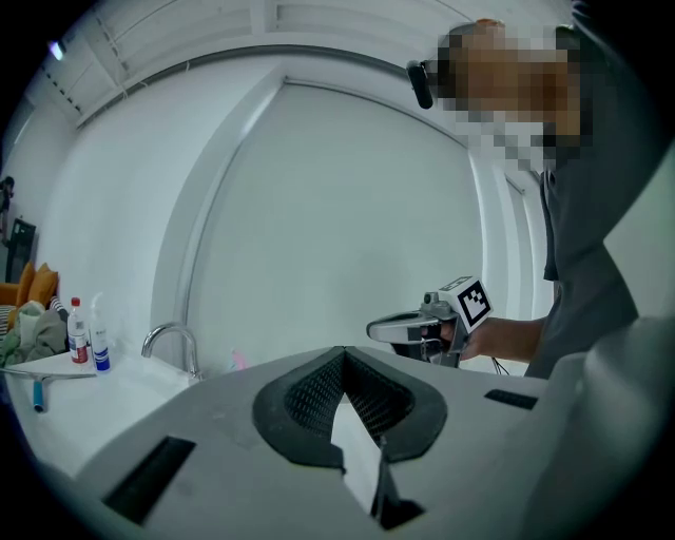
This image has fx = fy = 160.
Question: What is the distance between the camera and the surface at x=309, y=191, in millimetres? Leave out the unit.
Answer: 652

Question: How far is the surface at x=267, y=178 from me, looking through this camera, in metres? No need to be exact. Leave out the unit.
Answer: 0.63

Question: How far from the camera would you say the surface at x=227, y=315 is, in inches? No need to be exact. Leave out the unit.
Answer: 22

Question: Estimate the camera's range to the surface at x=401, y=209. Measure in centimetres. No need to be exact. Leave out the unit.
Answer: 72

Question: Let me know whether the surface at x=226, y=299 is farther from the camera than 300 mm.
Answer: Yep

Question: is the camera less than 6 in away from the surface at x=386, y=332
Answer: Nope

